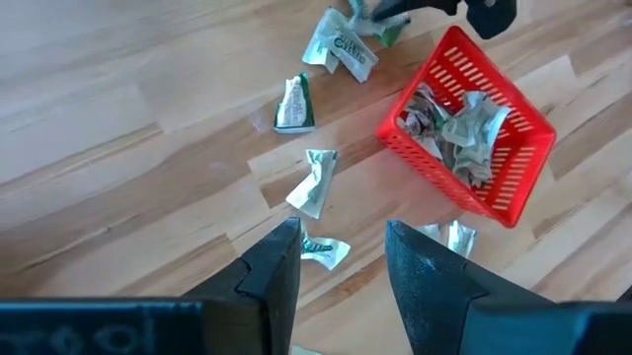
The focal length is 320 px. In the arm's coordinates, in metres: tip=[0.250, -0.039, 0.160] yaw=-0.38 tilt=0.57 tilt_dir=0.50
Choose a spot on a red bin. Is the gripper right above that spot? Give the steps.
Red bin: pixel (459, 70)
Going straight down, the gripper lands at: (255, 219)
Offset right in the picture ≈ 0.175 m
Offset up in the picture ≈ 0.136 m
Picture right, in the arm's axes = (cos(yaw), sin(yaw)) = (cos(-0.38), sin(-0.38)) = (0.929, -0.371)
Picture up, in the arm's axes = (-sin(yaw), cos(yaw)) = (0.371, 0.929)
Move = offset right × picture right + offset up × picture up = 0.175 × (0.929, -0.371) + 0.136 × (0.371, 0.929) = (0.213, 0.061) m
Target = tip + move = (0.250, -0.039) + (0.213, 0.061) = (0.463, 0.022) m
Distance to move = √(0.213² + 0.061²) = 0.222 m
Lined up (within 0.02 m)? 0.222 ≥ 0.02, so no
